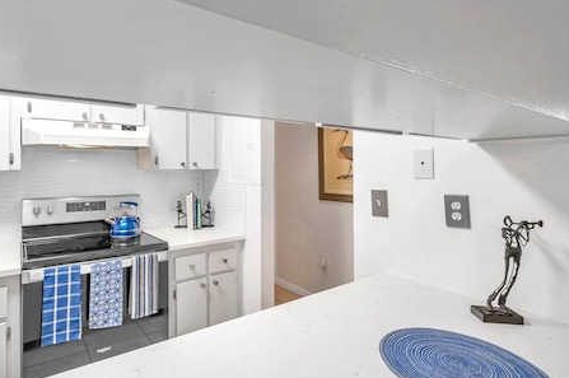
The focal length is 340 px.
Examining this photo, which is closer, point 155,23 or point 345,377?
point 155,23

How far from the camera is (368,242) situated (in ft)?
5.06

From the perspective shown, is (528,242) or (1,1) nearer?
(1,1)

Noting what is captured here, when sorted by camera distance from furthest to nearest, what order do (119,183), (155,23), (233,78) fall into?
(119,183), (233,78), (155,23)

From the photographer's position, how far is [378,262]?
1.52 m

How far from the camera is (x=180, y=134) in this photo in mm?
2562

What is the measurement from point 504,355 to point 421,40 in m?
0.84

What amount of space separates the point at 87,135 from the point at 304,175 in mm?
2236

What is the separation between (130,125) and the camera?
7.29 feet

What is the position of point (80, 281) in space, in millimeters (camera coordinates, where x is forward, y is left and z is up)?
(1797, 1144, -519)

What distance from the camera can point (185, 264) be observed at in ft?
7.56

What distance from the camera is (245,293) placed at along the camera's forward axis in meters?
2.65

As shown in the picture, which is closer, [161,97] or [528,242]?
[161,97]

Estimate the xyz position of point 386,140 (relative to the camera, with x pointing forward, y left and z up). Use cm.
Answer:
(147, -40, 20)

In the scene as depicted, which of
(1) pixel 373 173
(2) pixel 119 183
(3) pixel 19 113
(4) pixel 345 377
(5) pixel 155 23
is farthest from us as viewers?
(2) pixel 119 183

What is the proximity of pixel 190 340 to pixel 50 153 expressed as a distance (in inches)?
80.5

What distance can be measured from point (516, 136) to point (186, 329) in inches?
84.6

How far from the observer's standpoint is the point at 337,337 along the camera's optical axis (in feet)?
3.02

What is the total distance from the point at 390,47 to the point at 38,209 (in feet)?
8.26

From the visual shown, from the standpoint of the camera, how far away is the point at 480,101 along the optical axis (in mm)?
560

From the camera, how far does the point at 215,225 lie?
9.51 feet

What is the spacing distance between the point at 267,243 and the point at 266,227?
5.1 inches

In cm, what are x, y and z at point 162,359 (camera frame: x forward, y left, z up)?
(76, 28, -38)
